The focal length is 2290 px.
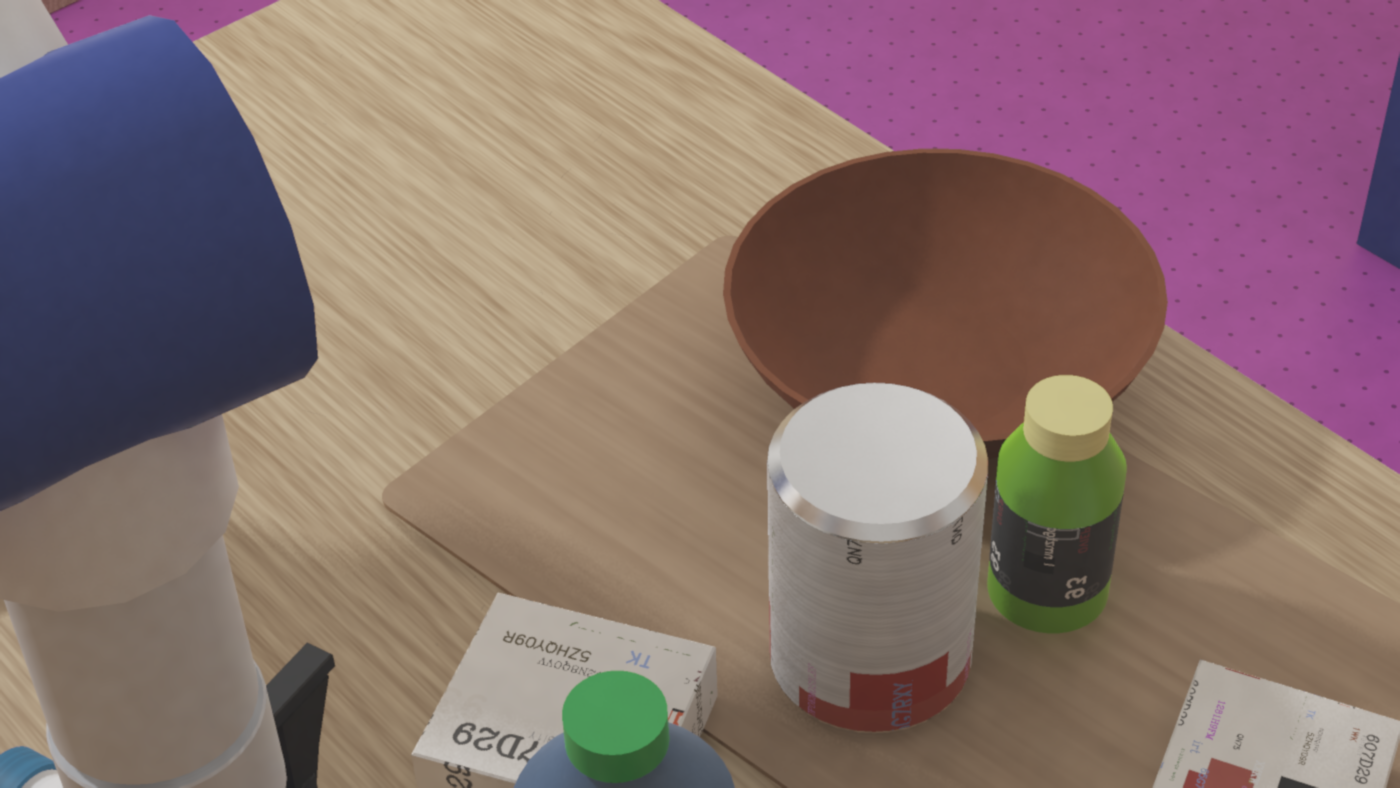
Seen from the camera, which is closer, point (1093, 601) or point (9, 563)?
point (9, 563)

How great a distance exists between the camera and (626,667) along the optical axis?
807mm

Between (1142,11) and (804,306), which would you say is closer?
(804,306)

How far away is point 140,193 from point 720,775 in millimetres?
291

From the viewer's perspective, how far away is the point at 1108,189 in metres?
2.504

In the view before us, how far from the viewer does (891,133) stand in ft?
8.484

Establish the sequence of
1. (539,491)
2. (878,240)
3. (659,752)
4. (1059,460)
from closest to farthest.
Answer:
1. (659,752)
2. (1059,460)
3. (539,491)
4. (878,240)

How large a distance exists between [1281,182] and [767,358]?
5.601ft

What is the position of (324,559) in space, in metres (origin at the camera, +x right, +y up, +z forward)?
(-0.146, -0.065, 0.891)

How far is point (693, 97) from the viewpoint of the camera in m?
1.098

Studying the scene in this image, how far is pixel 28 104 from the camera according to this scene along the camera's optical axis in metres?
0.467

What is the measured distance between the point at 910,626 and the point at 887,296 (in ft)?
0.778

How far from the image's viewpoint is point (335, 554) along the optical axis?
2.930 feet

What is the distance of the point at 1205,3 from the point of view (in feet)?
9.021

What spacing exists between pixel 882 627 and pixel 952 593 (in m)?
0.027

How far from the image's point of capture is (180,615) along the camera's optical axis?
54.0 cm

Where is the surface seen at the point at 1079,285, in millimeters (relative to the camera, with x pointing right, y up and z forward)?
(159, 46, 960)
